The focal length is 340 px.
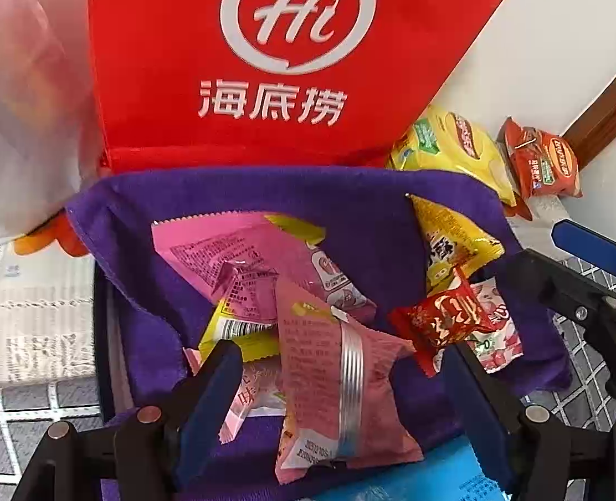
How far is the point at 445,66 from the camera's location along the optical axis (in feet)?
0.629

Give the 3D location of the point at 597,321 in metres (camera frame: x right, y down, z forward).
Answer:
(0.103, 0.025, 0.087)

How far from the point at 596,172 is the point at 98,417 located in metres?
0.767

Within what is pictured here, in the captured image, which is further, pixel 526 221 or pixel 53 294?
pixel 526 221

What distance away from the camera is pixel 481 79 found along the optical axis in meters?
0.347

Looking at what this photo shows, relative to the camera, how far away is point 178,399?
80 millimetres

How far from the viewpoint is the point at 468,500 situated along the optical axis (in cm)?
12.3

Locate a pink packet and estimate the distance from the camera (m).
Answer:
(343, 388), 0.134 m

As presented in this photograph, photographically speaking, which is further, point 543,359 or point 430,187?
point 430,187

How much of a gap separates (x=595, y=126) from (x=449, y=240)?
490 millimetres

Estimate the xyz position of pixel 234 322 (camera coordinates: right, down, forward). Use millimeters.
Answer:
(-37, 36, 166)

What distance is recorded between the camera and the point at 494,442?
6.4 cm

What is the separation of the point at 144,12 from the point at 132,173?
0.368ft

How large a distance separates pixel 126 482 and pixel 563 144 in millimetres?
645

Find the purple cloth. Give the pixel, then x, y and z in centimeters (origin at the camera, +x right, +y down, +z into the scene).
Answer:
(348, 199), at (3.3, -4.1, 27.4)

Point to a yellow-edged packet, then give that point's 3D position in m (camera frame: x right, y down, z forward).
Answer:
(237,332), at (-0.036, 0.041, 0.165)

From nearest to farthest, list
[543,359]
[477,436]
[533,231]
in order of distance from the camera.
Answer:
[477,436]
[543,359]
[533,231]

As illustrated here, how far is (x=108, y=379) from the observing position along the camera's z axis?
0.484 feet

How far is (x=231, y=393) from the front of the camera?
10.1 cm

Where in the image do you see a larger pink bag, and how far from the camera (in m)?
[260,255], 0.163 m

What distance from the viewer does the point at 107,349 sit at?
15.8 centimetres
